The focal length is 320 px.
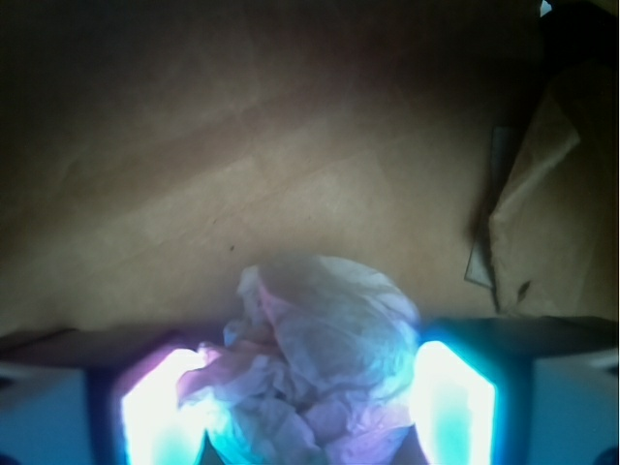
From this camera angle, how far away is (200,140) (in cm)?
9.3

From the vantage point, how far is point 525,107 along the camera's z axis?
0.102 meters

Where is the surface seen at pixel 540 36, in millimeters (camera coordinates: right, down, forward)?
(88, -72, 103)

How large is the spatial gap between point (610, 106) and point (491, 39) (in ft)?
0.153

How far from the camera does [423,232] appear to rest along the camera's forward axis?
0.328 feet

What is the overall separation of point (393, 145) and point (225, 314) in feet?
0.239

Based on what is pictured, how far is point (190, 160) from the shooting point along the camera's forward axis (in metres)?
0.093

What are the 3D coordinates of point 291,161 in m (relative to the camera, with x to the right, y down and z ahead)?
(-0.001, -0.023, 0.096)

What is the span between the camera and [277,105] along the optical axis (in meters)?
0.095

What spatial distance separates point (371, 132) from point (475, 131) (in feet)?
0.115

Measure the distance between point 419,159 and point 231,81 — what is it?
2.47 inches

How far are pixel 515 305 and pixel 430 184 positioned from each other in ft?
0.161

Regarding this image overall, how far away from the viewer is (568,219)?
0.098 m

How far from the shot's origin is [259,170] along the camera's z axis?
95 mm

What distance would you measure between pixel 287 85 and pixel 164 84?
3.6cm

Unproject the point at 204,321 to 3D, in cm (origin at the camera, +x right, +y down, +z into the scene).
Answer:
(-2.6, 2.5, 9.3)

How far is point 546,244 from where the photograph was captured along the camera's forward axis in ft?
0.324

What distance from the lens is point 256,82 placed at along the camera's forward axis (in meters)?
0.095
